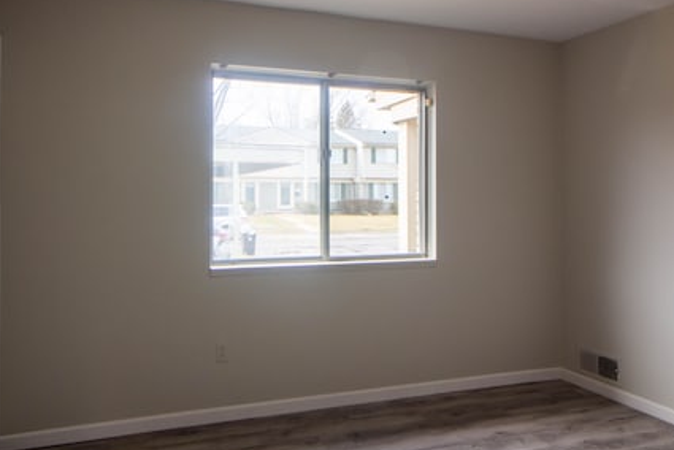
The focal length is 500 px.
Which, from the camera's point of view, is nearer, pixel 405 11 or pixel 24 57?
pixel 24 57

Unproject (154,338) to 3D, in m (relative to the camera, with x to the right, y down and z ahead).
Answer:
(-1.05, 0.65, 2.76)

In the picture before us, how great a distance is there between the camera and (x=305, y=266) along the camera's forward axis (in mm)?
3140

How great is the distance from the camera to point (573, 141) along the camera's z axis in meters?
3.87

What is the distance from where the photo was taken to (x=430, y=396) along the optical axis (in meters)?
3.48

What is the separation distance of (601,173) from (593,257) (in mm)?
587

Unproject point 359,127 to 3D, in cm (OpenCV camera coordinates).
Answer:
(14, -67, 345)

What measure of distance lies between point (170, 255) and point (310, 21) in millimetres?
1688

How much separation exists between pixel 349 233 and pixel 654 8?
229cm

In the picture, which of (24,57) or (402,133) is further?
(402,133)

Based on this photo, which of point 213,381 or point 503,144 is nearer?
point 213,381

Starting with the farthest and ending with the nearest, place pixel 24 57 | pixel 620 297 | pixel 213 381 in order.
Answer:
pixel 620 297
pixel 213 381
pixel 24 57

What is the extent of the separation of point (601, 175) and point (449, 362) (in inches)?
65.2

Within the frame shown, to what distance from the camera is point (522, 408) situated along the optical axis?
133 inches

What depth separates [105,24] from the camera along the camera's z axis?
2619mm

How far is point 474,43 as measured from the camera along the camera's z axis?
3636mm

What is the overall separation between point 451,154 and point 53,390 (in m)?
2.89

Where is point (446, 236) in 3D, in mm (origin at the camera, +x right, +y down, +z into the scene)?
(740, 81, 3569)

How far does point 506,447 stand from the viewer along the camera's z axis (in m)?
2.82

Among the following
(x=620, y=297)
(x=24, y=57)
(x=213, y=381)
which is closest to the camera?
(x=24, y=57)

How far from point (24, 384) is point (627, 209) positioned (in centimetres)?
380

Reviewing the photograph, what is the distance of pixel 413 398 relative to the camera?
3.44 metres

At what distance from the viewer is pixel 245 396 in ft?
9.81
